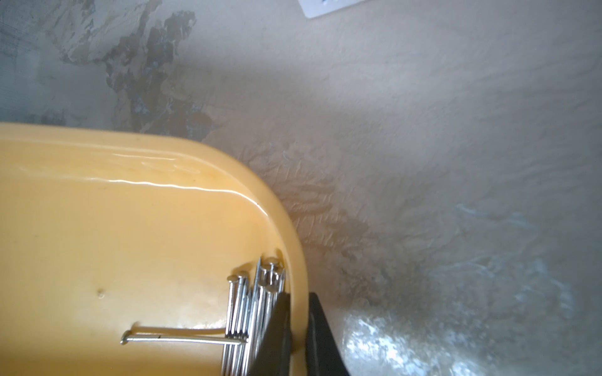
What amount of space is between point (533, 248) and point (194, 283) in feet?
0.572

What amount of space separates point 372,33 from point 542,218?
0.357 feet

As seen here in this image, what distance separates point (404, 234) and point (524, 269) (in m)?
0.045

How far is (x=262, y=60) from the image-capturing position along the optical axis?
0.140m

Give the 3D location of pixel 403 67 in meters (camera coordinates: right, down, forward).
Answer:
(0.054, -0.055, 0.106)

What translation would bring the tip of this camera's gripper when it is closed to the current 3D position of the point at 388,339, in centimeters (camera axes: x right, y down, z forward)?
(4.6, 2.1, 1.1)

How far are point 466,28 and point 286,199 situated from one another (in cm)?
11.7

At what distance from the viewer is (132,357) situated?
14.1 centimetres

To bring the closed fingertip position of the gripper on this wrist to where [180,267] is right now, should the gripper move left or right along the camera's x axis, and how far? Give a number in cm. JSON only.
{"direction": "left", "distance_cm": 7.8}

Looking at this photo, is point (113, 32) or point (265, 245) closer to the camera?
point (265, 245)

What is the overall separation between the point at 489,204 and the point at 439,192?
19mm

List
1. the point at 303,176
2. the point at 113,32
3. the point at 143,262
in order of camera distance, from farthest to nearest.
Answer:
the point at 113,32 > the point at 143,262 > the point at 303,176

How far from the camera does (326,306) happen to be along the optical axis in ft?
0.391

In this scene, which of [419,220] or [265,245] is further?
[265,245]

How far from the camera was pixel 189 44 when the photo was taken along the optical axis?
16.8 cm

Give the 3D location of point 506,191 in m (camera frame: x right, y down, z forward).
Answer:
(0.089, 0.003, 0.089)

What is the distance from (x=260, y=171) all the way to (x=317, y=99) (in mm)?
54

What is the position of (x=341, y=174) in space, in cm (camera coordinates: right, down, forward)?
(2.5, -0.6, 11.7)

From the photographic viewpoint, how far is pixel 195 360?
0.131 m

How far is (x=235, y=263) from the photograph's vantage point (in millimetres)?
133

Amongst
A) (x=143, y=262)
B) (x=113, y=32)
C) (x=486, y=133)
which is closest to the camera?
(x=486, y=133)

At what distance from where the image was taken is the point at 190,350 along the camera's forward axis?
132 mm

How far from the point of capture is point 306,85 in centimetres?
12.7

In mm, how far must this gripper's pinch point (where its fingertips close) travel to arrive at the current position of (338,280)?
31

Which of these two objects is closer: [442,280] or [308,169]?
[442,280]

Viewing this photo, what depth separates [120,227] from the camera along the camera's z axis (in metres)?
0.145

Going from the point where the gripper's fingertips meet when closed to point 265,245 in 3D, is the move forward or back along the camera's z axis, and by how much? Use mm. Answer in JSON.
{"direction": "forward", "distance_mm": 33}
